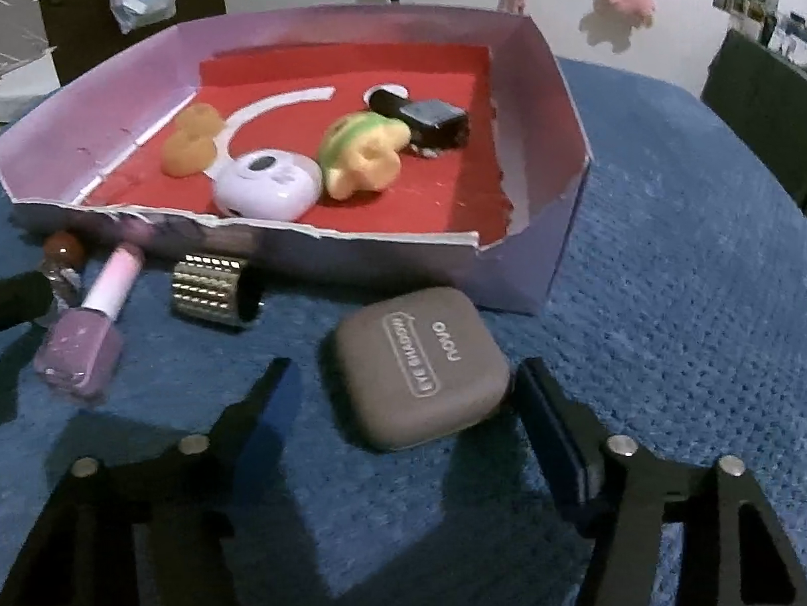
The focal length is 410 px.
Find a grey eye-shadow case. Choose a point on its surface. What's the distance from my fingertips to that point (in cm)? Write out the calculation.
Where the fingertips would meet: at (408, 372), depth ~ 12.9 cm
Grey eye-shadow case: at (421, 367), depth ~ 11.5 cm
Ahead = object depth - fingertip depth = 11.5 - 12.9 = -1.4 cm
Right of the fingertips ~ 0.4 cm
Down from the fingertips ~ -0.6 cm
Distance = sqrt(ahead**2 + right**2 + down**2) = sqrt((-1.4)**2 + 0.4**2 + (-0.6)**2) = 1.6 cm
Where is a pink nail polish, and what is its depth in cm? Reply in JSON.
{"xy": [86, 331], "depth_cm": 11.9}
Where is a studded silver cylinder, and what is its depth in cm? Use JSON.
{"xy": [209, 298], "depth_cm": 13.3}
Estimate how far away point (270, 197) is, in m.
0.167
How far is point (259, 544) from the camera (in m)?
0.091
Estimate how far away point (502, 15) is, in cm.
25.4
